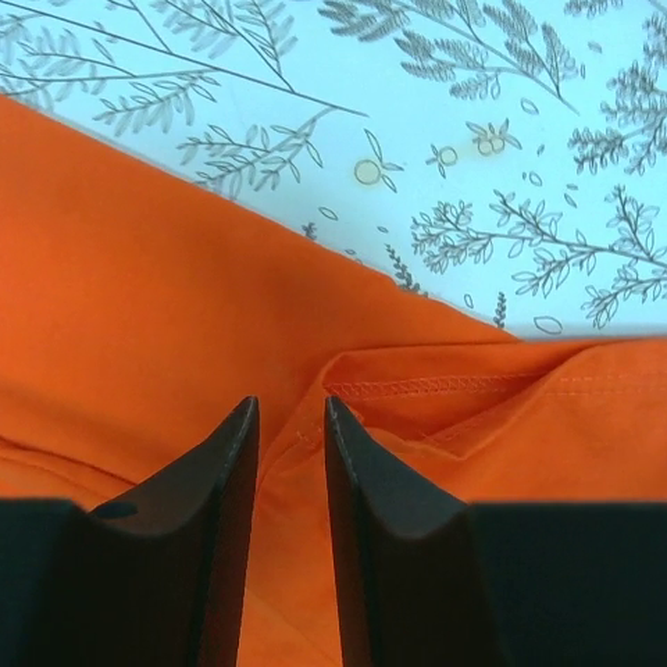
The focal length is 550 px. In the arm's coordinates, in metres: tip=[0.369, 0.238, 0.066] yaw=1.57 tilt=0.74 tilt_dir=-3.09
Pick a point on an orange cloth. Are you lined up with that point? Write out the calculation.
Orange cloth: at (64, 309)
Spot straight below the gripper: (297, 379)
Gap right in the image ≈ -0.082 m
Gap up in the image ≈ 0.024 m
Image right, in the arm's axes = (cos(yaw), sin(yaw)) = (cos(1.57), sin(1.57)) = (0.001, 1.000)
Image up, in the arm's axes = (-sin(yaw), cos(yaw)) = (-1.000, 0.001)
Move = gap right × image right + gap up × image up = -0.082 × (0.001, 1.000) + 0.024 × (-1.000, 0.001) = (-0.024, -0.082) m
Target = tip + move = (0.369, 0.238) + (-0.024, -0.082) = (0.345, 0.156) m
Length of the move = √((-0.024)² + (-0.082)²) = 0.085 m
Lined up (within 0.02 m)? 0.085 ≥ 0.02, so no
